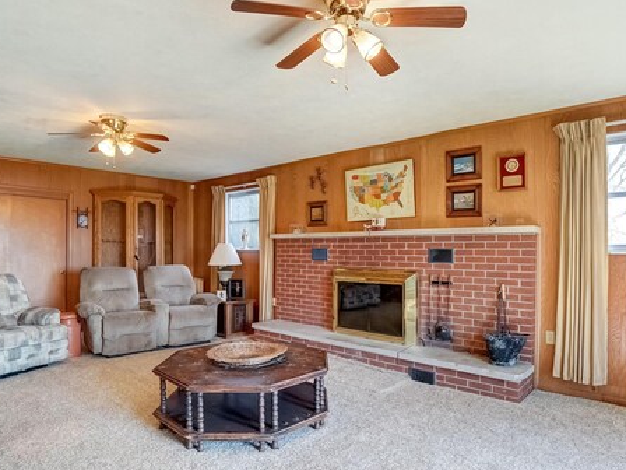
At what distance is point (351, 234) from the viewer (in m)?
4.55

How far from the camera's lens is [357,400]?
306 cm

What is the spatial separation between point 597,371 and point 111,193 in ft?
20.6

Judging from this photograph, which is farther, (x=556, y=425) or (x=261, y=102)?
(x=261, y=102)

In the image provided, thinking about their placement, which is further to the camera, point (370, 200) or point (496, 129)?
point (370, 200)

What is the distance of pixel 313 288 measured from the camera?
5.03 meters

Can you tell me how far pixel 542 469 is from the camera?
2.06m

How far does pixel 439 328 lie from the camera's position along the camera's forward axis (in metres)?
3.82

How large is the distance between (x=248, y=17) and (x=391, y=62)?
77 centimetres

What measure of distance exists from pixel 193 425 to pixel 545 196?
3.19 m

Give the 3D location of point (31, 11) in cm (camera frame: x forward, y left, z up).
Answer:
(212, 138, 110)

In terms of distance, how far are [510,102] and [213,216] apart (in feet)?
16.0

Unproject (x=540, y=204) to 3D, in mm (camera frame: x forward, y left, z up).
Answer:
(3369, -1954, 255)

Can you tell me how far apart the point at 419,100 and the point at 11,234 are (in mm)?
5346

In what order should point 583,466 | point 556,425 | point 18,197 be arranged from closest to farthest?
1. point 583,466
2. point 556,425
3. point 18,197

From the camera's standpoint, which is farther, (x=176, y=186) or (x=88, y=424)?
(x=176, y=186)

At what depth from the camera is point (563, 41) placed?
225 centimetres

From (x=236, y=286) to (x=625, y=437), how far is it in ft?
15.5

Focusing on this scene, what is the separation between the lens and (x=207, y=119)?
12.4 feet

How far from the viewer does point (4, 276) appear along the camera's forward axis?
4611 millimetres

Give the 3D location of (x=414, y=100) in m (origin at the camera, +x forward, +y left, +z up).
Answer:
(3.18, -0.81, 1.06)

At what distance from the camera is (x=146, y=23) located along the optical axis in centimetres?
220

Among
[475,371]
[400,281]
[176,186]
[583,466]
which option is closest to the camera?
[583,466]
